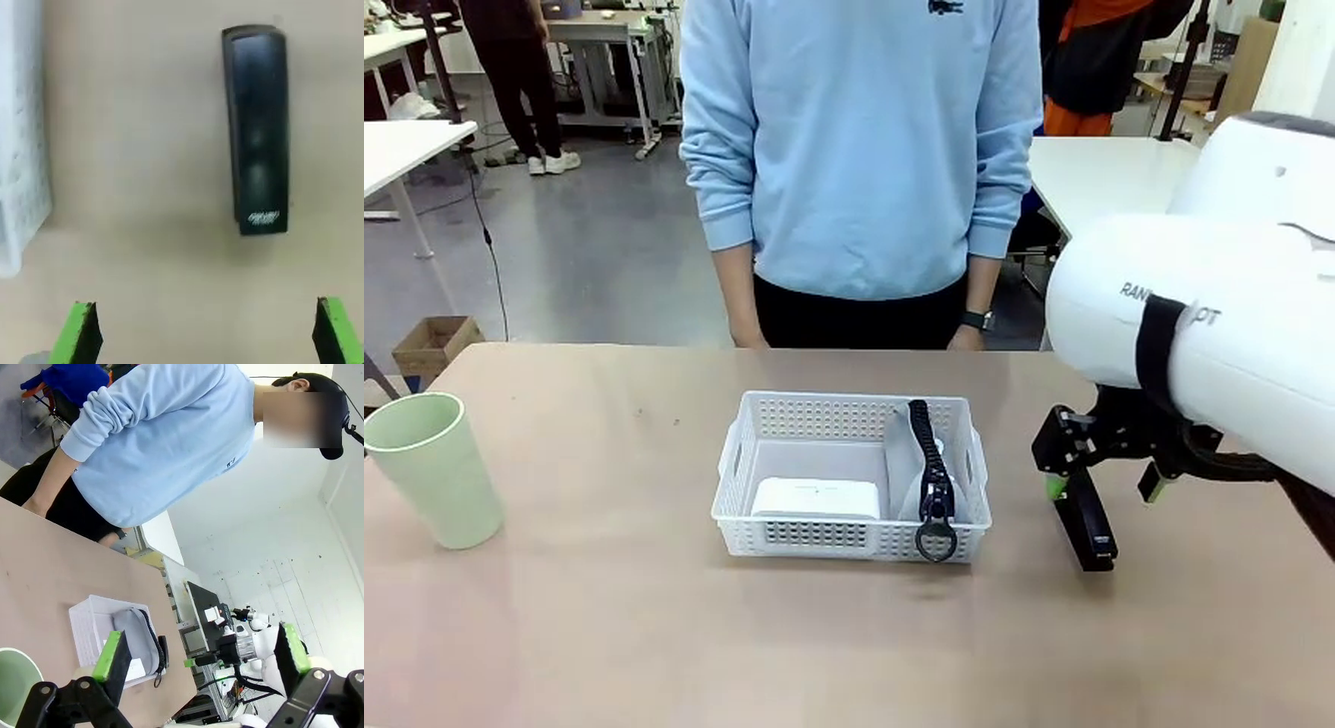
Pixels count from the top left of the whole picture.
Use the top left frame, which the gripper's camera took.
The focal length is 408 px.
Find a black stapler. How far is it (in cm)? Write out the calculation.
Location: (255, 132)
Endpoints: (228, 132), (289, 128)
Size in pixels = √((289 - 228)² + (132 - 128)²) = 61 px
Physical size ≈ 3.1 cm
Distance from the camera = focal length × physical size / size in pixels = 408 × 3.1 / 61 = 20.7 cm
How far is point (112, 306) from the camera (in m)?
0.289
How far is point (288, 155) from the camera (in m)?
0.208
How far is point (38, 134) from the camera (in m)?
0.244
